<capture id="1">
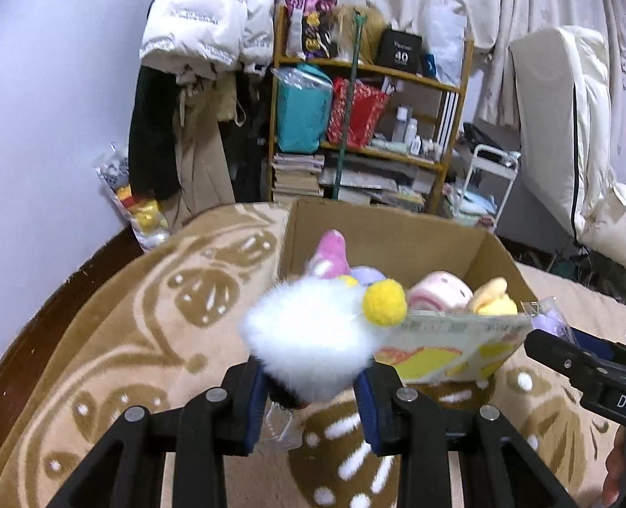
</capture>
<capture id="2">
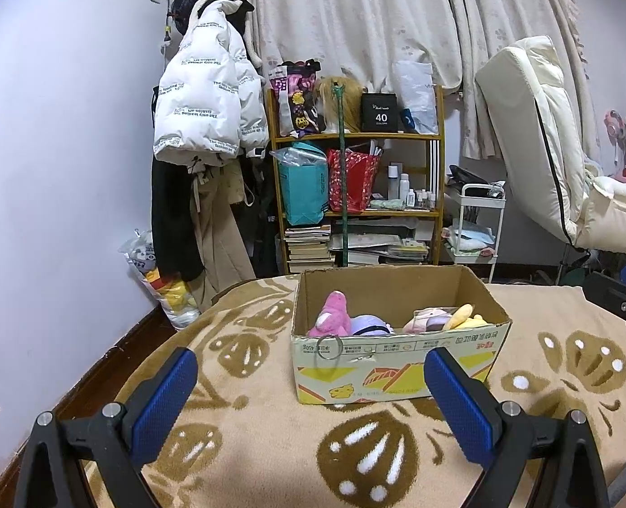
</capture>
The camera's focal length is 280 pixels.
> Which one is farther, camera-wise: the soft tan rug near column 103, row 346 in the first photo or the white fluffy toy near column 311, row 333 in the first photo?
the soft tan rug
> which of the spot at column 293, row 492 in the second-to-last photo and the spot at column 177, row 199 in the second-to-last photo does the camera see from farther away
the spot at column 177, row 199 in the second-to-last photo
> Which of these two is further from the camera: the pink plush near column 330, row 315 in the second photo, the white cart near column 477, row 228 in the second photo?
the white cart
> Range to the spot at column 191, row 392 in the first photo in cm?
around 21.8 centimetres
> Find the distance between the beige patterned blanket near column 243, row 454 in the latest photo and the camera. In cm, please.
around 23.6 centimetres
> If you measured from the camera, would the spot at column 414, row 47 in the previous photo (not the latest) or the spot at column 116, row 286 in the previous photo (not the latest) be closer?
the spot at column 116, row 286 in the previous photo (not the latest)
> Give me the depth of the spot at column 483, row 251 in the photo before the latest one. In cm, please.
around 29.9 centimetres
